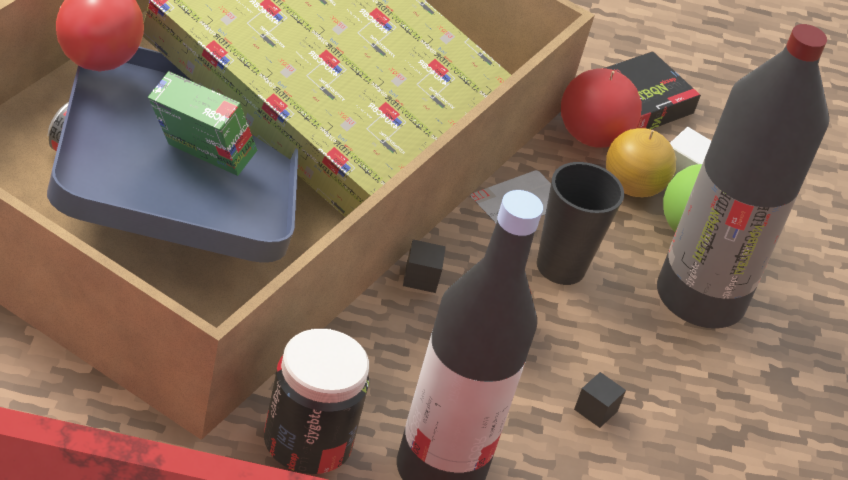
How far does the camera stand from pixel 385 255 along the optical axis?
1.715m

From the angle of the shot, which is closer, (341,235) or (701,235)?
(341,235)

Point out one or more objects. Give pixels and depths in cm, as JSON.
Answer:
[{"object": "cube", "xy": [599, 399], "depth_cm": 163.7}, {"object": "box", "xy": [203, 123], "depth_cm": 164.4}]

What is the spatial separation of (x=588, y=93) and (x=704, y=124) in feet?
0.560

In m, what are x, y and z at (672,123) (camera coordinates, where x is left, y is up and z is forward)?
(-0.257, 0.120, 1.977)

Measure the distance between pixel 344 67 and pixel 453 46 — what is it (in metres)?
0.115

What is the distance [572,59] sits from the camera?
1895 millimetres

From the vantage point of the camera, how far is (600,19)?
6.840ft

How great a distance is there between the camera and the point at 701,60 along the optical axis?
2.066m

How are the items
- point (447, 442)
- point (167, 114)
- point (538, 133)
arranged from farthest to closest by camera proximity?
point (538, 133)
point (167, 114)
point (447, 442)

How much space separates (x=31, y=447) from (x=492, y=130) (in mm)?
761

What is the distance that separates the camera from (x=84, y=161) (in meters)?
1.660

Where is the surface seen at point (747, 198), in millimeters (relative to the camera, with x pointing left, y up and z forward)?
(-280, 36, 1658)

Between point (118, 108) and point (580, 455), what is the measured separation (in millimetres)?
526

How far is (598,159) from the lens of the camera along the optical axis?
1.912 meters

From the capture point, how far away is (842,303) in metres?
1.827

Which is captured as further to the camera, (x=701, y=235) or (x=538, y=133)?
(x=538, y=133)

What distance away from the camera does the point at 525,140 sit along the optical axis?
6.239 feet
